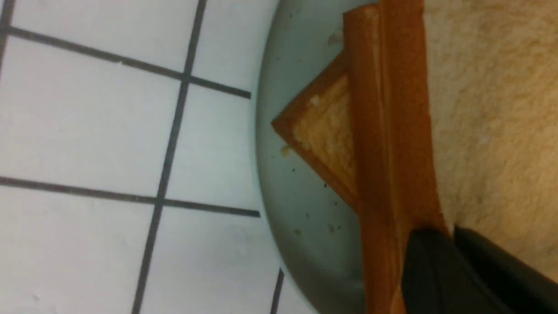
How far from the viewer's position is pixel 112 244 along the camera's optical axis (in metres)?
0.13

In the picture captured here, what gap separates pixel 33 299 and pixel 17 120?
0.172 feet

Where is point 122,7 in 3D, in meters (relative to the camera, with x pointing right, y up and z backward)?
(-0.047, 0.045, -0.126)

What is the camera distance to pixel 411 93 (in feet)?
0.36

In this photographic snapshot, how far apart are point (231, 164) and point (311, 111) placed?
34 millimetres

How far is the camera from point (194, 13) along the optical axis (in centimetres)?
13.5

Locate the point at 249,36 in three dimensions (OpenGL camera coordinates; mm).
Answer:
(-10, 41, -143)

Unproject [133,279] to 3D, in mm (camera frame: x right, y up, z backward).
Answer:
(-47, -40, -134)

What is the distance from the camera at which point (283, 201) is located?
146mm

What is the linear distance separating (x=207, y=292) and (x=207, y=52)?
0.271 feet

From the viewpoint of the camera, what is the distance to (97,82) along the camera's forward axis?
4.92 inches

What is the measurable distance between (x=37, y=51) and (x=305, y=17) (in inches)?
3.29

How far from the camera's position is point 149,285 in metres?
0.14

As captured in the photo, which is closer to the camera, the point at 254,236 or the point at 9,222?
the point at 9,222

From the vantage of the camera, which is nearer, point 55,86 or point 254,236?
point 55,86

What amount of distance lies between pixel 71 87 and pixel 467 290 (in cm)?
11.7

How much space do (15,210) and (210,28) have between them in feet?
0.26

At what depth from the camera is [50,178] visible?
0.12 metres

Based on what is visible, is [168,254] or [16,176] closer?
[16,176]

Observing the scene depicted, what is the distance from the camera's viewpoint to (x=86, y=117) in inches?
4.90

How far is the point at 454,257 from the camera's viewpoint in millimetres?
98
